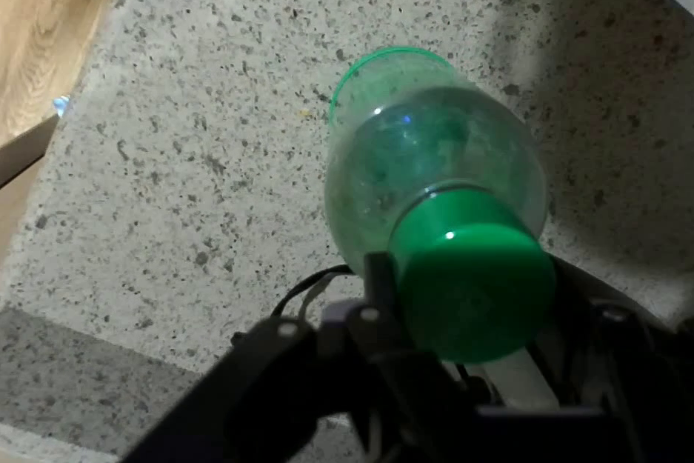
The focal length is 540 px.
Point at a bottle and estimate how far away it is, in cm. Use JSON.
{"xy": [433, 185], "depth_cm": 16.9}
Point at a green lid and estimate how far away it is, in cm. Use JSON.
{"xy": [473, 263], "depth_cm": 13.7}
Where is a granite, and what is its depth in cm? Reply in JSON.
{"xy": [170, 237], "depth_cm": 39.8}
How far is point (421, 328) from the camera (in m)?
0.14
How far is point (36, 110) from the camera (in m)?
1.19
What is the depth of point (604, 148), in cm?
41.5
